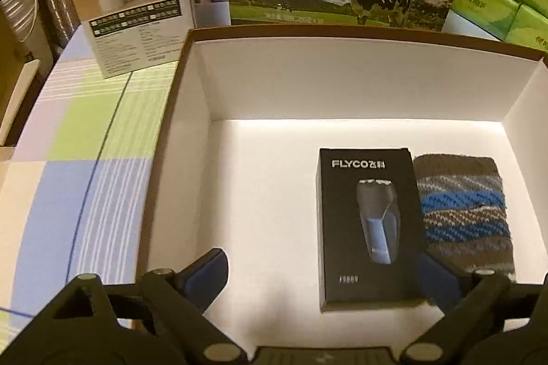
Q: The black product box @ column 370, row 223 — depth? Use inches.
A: 9.8 in.
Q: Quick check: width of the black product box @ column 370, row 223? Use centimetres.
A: Around 8.0 cm, I'd say.
